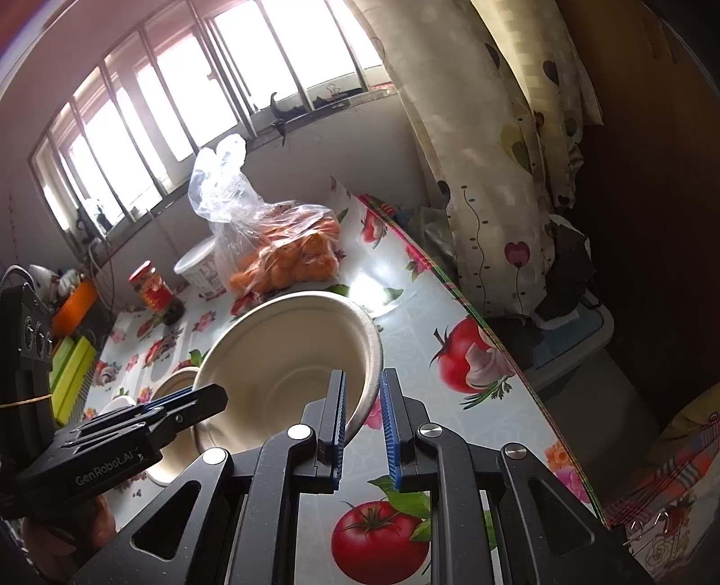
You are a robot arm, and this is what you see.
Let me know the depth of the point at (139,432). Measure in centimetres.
8.2 cm
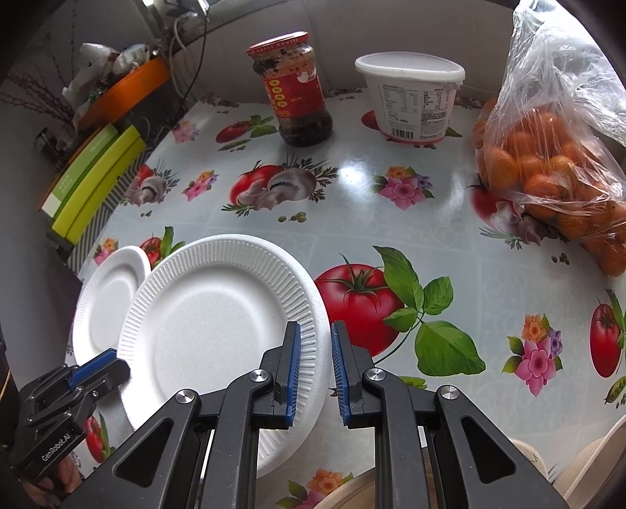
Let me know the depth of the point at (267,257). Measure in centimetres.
15.3 cm
